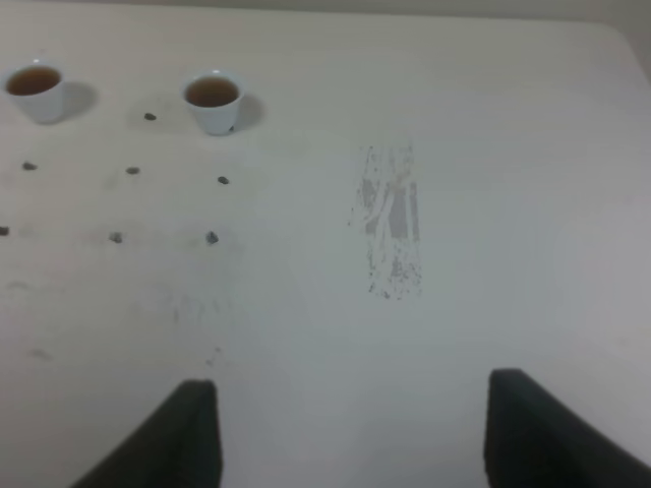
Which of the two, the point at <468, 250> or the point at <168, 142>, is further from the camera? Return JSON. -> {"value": "point at <168, 142>"}
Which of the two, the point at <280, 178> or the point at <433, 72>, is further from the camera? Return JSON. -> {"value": "point at <433, 72>"}
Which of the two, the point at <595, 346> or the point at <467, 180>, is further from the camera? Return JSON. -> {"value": "point at <467, 180>"}
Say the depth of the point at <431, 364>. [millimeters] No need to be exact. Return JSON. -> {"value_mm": 411}
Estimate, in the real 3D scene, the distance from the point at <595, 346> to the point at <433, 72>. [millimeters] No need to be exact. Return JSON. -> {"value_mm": 326}
